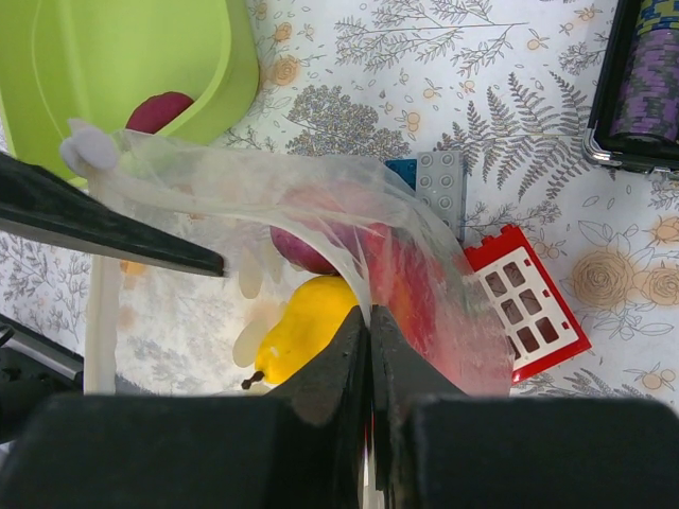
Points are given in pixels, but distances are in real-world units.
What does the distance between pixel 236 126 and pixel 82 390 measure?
336 millimetres

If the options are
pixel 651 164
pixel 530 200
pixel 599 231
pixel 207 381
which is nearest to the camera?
pixel 651 164

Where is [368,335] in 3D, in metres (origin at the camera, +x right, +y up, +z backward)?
(0.008, -0.021, -0.119)

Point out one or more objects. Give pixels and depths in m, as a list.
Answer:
- grey block (439,182): 0.352 m
- red grid plate (524,302): 0.309 m
- lime-green tub (110,64): 0.540 m

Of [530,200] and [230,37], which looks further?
[230,37]

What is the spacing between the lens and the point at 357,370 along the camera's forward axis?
9.1 cm

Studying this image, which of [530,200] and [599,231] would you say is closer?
[599,231]

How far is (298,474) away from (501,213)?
0.34 metres

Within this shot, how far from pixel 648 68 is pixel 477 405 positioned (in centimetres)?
33.0

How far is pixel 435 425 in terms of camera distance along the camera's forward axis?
0.03 meters

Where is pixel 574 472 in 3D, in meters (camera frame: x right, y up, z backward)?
(0.016, -0.014, -0.029)

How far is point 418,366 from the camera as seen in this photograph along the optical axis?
9.2cm

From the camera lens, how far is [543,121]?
341 millimetres

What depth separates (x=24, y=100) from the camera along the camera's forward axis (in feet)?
1.66

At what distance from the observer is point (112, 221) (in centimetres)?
12.1

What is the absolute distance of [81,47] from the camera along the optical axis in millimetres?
562

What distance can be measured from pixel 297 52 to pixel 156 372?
1.147 feet

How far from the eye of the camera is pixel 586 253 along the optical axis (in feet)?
1.06
